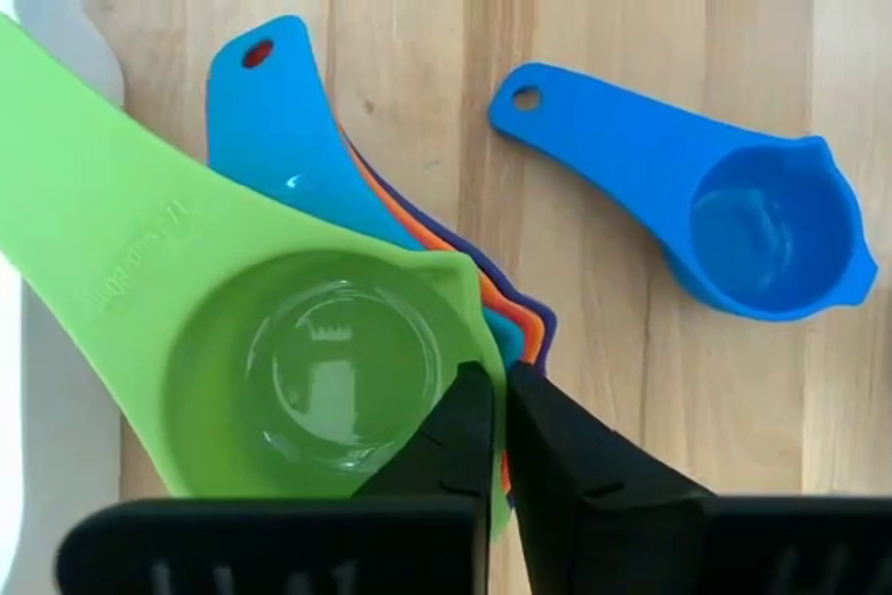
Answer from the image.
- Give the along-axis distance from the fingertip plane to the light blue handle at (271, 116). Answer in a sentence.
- The forward distance from the fingertips along the gripper's axis to the light blue handle at (271, 116) is 1.4 inches.
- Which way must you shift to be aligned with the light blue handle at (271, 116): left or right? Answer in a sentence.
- Relative to my fingers, the light blue handle at (271, 116) is on my left.
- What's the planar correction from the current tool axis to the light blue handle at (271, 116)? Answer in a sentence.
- To center the light blue handle at (271, 116) on the tool axis, the gripper moves 2.0 inches left and 2.1 inches up.
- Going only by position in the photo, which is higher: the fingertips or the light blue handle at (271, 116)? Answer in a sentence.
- The light blue handle at (271, 116) is higher in the photo.
